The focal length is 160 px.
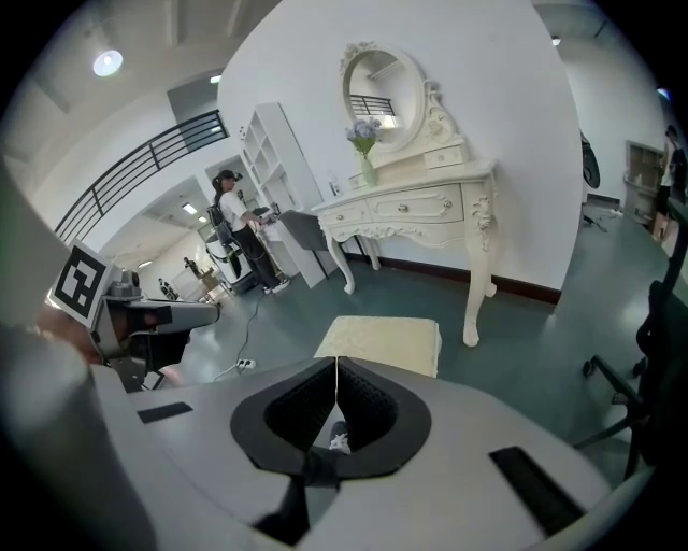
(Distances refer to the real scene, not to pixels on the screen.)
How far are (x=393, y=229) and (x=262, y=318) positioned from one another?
159.7 centimetres

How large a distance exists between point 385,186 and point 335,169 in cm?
87.5

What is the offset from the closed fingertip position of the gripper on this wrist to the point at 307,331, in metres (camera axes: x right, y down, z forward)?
(-0.255, 0.373, 1.112)

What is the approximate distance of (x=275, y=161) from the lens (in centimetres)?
141.0

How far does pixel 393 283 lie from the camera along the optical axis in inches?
50.40

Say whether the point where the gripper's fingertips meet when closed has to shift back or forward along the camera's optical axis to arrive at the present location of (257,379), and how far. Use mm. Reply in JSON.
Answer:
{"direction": "back", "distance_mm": 35}

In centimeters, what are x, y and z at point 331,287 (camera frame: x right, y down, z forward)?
(-9.9, 10.5, 160.0)

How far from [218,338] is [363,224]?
209.6 cm

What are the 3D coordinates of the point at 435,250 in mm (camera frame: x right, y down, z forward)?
(654, -188, 1030)

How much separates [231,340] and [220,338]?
0.935 ft

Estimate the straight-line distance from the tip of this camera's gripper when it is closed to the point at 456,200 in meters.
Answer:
0.546

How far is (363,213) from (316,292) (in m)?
1.073

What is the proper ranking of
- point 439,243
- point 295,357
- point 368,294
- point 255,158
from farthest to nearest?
point 255,158 → point 368,294 → point 295,357 → point 439,243

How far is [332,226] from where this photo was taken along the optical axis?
0.969 m

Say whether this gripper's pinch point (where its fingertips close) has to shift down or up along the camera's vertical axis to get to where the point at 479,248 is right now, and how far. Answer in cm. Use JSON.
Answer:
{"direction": "up", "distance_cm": 14.6}

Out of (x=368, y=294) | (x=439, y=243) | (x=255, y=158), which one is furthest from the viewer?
(x=255, y=158)

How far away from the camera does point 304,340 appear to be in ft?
3.783

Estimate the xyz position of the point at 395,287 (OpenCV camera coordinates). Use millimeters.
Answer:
(418, 83, 1236)

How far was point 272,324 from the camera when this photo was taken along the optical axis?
1484mm

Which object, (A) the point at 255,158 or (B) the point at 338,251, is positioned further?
(A) the point at 255,158

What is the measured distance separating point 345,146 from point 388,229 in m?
0.799

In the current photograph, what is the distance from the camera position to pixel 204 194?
7.850 ft

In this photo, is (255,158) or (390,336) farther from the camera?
(255,158)

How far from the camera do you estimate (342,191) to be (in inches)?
36.94

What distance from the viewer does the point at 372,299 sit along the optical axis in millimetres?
1236

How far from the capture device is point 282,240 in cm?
145.4

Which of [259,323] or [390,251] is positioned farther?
[259,323]
